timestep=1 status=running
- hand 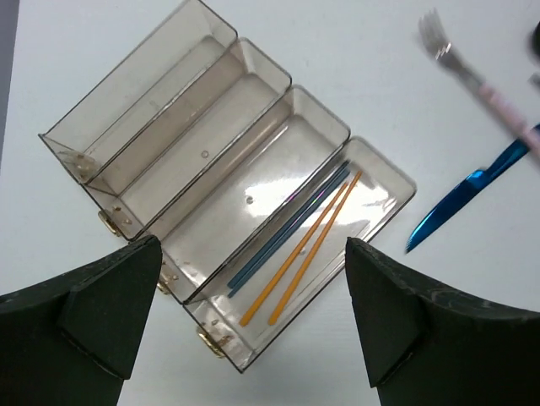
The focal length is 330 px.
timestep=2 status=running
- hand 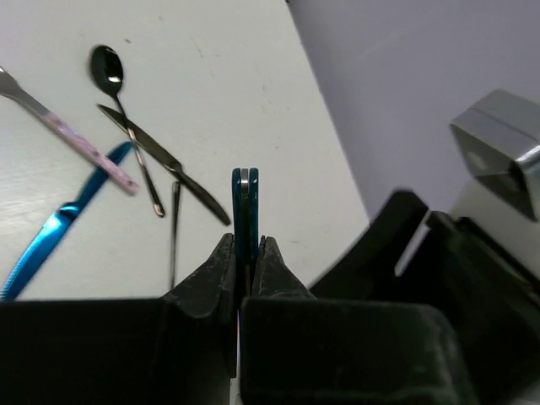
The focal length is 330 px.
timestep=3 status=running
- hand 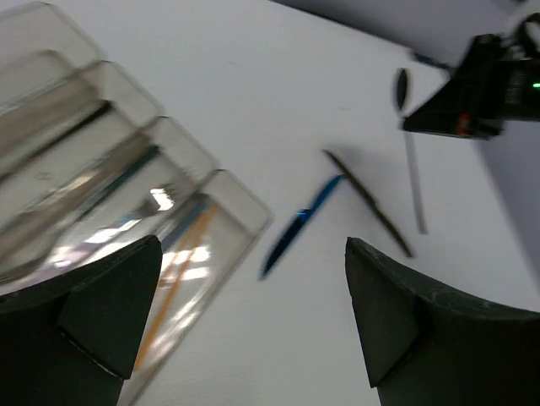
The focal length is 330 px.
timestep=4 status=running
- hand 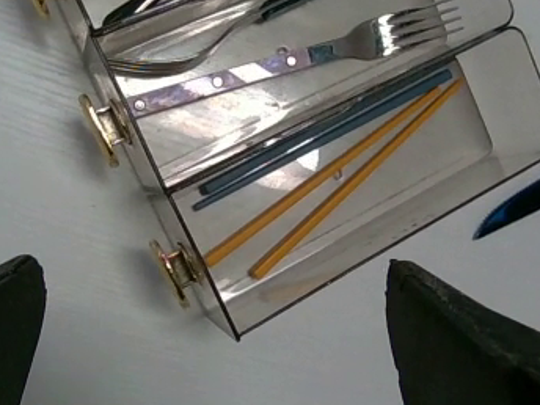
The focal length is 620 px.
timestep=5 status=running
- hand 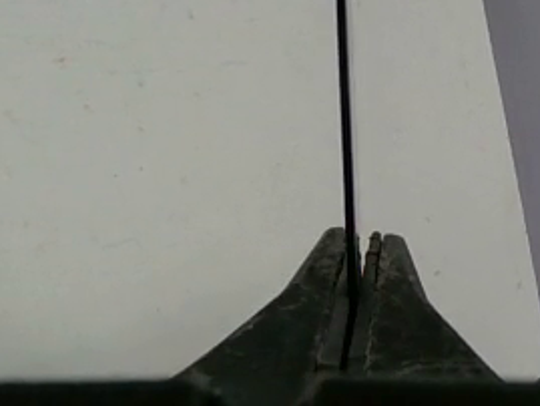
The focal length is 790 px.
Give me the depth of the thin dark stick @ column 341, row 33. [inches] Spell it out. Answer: Nineteen inches
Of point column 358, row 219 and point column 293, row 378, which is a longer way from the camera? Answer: Point column 358, row 219
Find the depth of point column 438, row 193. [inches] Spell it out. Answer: Twenty-one inches
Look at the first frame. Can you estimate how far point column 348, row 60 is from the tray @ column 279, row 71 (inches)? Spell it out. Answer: Four inches
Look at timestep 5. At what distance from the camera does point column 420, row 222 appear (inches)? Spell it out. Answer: Twenty inches
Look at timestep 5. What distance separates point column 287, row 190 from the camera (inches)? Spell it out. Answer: Seventeen inches
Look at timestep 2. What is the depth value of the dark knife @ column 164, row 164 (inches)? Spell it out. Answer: Sixteen inches
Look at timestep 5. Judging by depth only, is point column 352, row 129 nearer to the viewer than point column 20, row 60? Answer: No
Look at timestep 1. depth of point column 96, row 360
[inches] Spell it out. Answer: Four inches
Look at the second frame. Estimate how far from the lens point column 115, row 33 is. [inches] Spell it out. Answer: Sixteen inches
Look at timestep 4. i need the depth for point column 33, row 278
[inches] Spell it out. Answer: Six inches
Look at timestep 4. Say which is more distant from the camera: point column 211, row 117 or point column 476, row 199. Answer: Point column 476, row 199
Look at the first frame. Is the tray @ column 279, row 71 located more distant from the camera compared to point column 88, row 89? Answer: No
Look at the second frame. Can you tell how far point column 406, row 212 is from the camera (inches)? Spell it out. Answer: Seven inches
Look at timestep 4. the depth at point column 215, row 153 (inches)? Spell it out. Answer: Fourteen inches
